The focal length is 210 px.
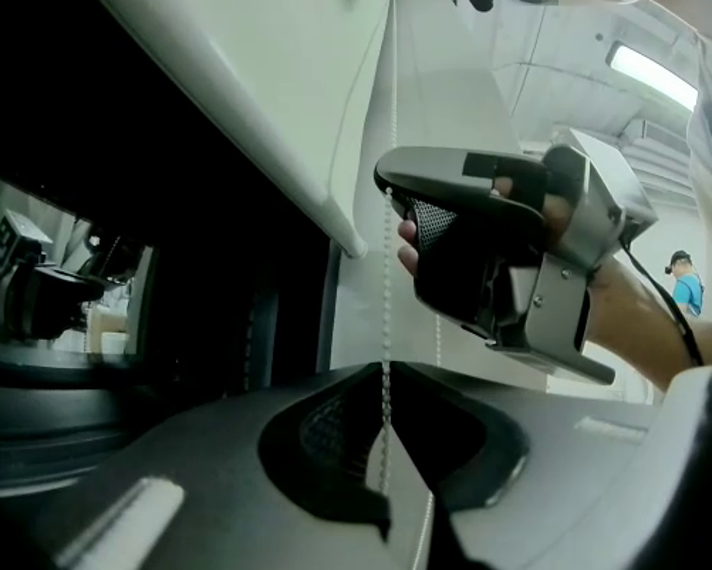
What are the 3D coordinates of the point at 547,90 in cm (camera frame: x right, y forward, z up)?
(146.0, 85.9, 152.0)

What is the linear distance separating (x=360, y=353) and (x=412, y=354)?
54mm

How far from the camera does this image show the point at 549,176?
3.21 inches

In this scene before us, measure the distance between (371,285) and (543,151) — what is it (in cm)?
208.3

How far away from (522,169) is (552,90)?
2156 millimetres

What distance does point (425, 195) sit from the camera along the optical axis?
4.39 inches

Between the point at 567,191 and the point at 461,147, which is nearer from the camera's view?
the point at 567,191

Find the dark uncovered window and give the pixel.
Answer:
(219,313)

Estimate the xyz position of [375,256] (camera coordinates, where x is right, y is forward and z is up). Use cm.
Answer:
(2.2, 23.5, 3.1)

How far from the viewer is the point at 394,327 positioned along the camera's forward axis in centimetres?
22.0

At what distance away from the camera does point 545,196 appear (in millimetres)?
84

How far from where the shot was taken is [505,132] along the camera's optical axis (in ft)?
0.674

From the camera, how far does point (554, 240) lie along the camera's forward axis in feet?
0.257

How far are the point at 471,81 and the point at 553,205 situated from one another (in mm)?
345

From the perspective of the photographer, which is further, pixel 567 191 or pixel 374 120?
pixel 374 120

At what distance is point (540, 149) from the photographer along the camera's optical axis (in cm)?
116.5

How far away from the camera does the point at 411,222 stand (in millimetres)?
139
